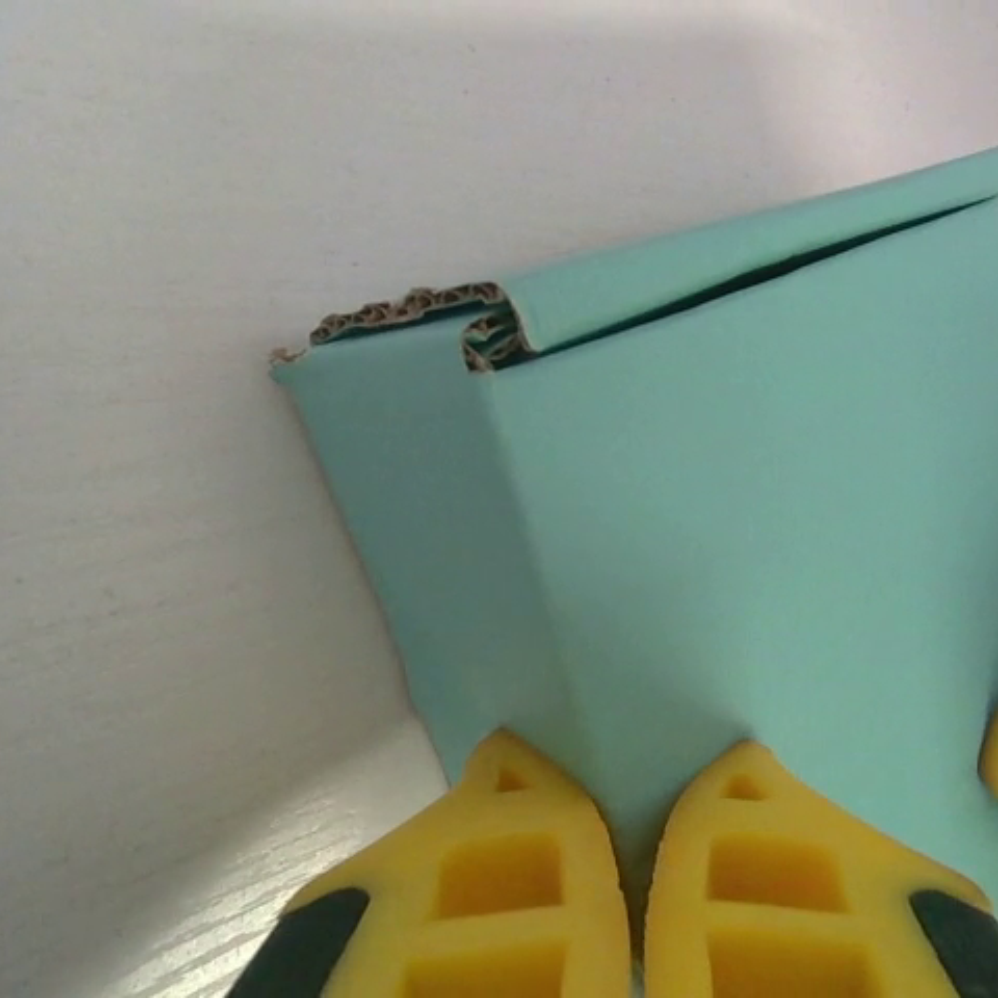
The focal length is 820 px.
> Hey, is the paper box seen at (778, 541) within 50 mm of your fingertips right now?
Yes.
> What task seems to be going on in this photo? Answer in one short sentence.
A gripper seems to be folding or closing up a teal cardboard box.
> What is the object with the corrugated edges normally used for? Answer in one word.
Packaging
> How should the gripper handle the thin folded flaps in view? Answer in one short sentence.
Press or fold them gently along their creases so they don't tear or crush.
